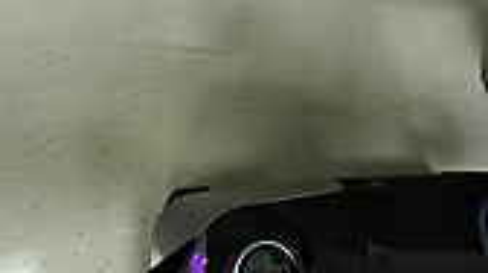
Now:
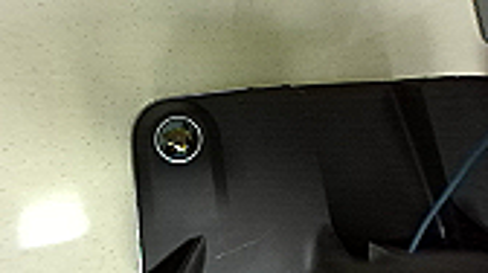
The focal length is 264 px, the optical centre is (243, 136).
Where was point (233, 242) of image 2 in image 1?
out of view
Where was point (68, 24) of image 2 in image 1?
[79, 85]
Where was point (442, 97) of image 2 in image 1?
out of view
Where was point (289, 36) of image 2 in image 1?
[321, 111]
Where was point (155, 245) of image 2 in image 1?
out of view
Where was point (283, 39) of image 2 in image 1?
[315, 114]
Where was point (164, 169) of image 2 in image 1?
out of view
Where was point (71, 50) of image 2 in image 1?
[78, 115]
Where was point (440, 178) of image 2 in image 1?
out of view
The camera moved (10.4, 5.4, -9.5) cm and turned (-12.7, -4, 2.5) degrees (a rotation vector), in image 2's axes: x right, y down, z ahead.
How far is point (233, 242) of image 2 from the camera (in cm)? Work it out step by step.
Match in image 1: out of view, so can't triangulate
Depth ≈ 29.9 cm
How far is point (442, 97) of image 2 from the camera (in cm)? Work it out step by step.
Match in image 1: out of view, so can't triangulate
Depth ≈ 39.6 cm
